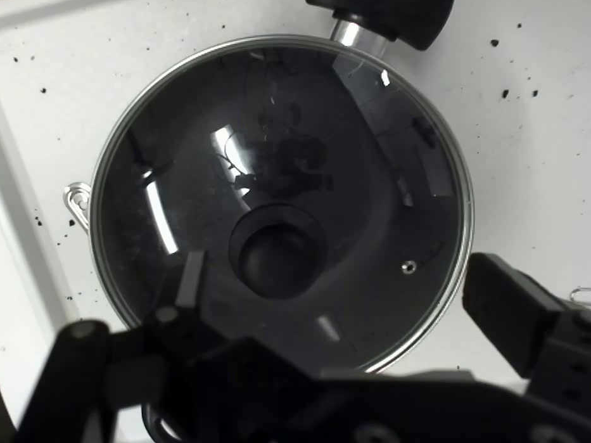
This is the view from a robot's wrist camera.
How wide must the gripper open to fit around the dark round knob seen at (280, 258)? about 43 mm
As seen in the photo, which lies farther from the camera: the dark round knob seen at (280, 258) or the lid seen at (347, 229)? the lid
